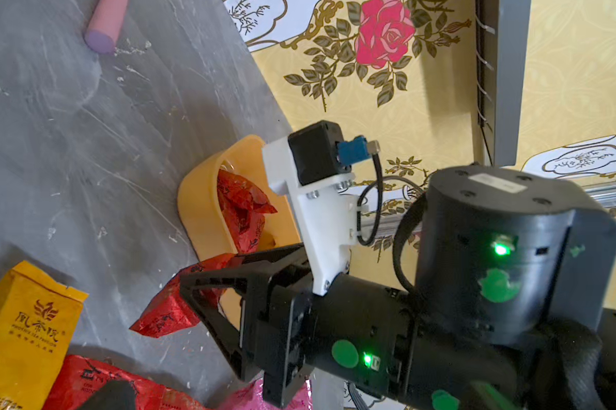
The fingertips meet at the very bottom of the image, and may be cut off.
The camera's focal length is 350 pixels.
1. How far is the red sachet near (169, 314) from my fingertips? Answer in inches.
7.6 inches.
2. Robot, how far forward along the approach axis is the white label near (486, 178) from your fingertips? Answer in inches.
3.3 inches.
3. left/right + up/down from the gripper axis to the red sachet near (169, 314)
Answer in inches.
Left by 3.6 inches / down by 3.9 inches.
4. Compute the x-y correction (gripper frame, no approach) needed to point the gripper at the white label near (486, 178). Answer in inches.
Right by 3.5 inches / up by 1.1 inches.
